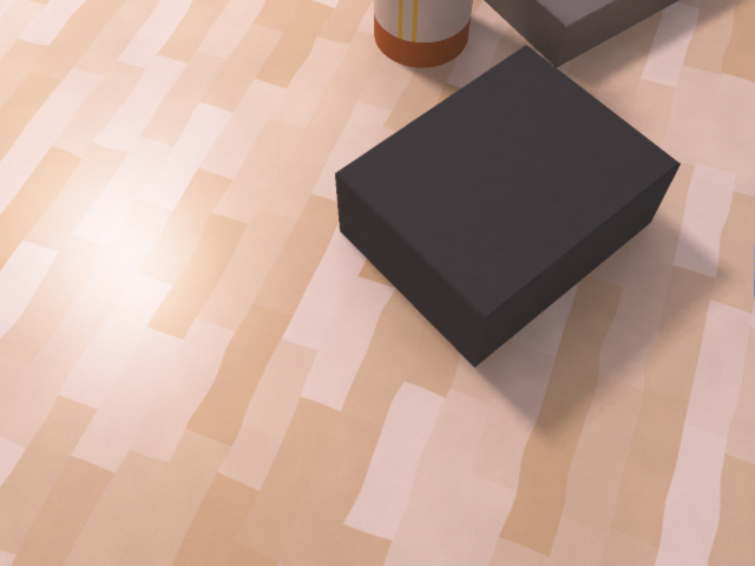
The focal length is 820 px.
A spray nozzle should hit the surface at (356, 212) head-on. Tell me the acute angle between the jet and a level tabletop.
0 deg
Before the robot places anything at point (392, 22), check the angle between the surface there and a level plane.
90 deg
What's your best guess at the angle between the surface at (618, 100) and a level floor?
0 deg
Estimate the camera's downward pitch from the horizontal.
61 deg
